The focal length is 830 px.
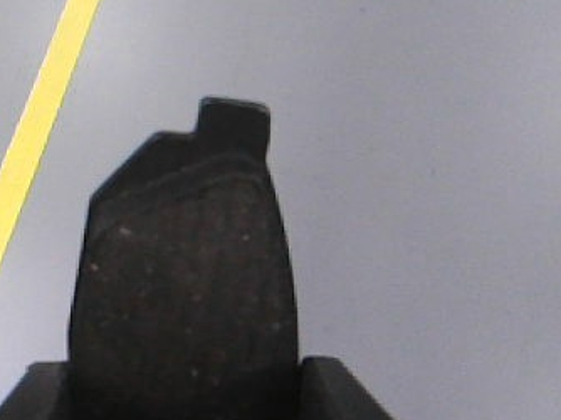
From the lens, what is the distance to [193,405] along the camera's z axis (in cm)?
11.8

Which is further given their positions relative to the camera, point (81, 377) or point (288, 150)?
point (288, 150)

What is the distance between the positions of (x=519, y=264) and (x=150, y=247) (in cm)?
120.1

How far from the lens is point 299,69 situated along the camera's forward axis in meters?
1.427

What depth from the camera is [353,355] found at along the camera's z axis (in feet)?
3.814

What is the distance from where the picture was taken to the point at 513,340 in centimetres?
120.3

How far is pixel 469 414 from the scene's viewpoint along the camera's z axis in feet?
3.737

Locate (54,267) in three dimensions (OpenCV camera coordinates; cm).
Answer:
(-32.6, 8.4, 117.7)

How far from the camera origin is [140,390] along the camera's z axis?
0.382 feet

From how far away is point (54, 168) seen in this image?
126.8 cm

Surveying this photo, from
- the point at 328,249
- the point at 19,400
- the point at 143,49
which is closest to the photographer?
the point at 19,400

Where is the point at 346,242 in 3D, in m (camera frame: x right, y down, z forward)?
(0.099, 0.049, 1.258)

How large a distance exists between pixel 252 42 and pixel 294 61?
3.23 inches

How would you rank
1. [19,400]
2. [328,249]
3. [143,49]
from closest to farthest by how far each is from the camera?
[19,400] → [328,249] → [143,49]

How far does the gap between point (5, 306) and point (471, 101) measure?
81.9 centimetres

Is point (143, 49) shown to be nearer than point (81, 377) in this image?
No

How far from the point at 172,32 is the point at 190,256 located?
1.368m

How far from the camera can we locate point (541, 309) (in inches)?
48.53

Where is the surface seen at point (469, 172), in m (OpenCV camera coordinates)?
(0.294, -0.060, 1.348)

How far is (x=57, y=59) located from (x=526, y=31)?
32.19 inches

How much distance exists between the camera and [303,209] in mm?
1280

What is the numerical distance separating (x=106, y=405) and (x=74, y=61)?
4.408ft

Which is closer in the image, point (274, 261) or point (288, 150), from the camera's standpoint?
point (274, 261)
